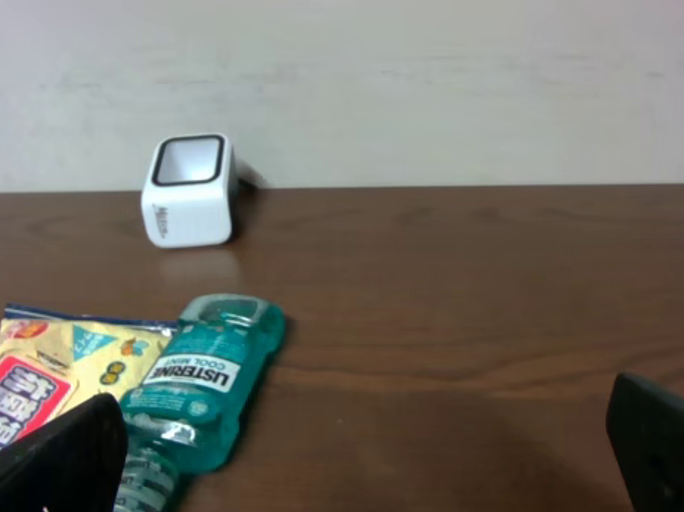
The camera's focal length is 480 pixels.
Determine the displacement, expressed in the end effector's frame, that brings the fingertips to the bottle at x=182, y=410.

Left: 3.7 inches / down: 4.6 inches / forward: 5.1 inches.

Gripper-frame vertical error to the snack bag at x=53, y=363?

Down: 4.6 inches.

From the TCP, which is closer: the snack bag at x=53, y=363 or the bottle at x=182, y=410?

The bottle.

